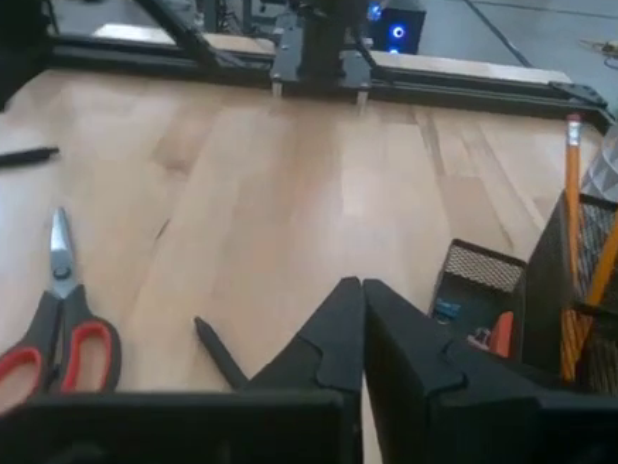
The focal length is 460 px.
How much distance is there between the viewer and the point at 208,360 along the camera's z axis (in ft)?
0.909

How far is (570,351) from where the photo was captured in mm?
221

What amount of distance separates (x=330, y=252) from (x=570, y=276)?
0.589ft

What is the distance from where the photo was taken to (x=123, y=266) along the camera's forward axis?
0.330m

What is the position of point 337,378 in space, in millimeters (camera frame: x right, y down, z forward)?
(4, 20, 62)

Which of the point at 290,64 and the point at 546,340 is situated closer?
the point at 546,340

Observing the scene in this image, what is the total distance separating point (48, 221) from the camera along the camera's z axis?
1.185ft

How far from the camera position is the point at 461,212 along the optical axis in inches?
16.40

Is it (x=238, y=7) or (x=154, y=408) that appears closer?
(x=154, y=408)

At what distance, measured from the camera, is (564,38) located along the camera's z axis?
357.2 centimetres

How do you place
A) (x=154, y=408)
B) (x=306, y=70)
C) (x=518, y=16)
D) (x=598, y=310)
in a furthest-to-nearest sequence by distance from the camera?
(x=518, y=16)
(x=306, y=70)
(x=598, y=310)
(x=154, y=408)

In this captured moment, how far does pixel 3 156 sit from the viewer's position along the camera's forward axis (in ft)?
1.348

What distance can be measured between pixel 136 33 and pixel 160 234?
0.426 m

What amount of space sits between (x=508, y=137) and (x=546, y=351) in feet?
1.193

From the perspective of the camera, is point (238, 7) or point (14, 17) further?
point (238, 7)

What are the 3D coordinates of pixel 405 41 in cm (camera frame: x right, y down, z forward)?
(51.8, -102.3, 245.6)

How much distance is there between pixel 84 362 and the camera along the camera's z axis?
26.7 centimetres

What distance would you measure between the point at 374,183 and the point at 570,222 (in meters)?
0.207

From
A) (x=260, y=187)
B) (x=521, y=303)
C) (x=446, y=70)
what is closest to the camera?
(x=521, y=303)

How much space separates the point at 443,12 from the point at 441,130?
3.876 meters

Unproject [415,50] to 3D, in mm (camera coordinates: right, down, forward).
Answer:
(579, -991, 2489)

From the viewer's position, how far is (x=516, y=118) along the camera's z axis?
58.8cm

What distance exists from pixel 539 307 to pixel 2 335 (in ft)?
1.051
